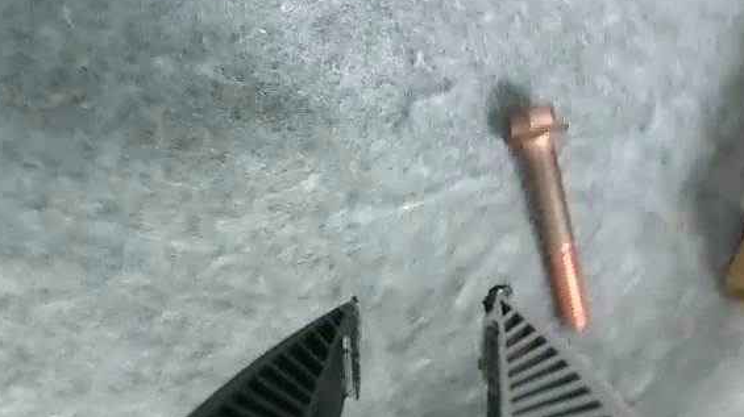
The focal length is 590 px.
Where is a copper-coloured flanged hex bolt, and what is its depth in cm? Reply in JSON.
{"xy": [532, 128], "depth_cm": 18.8}
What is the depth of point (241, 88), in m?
0.183
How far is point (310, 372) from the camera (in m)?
0.112
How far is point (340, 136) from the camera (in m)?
0.189
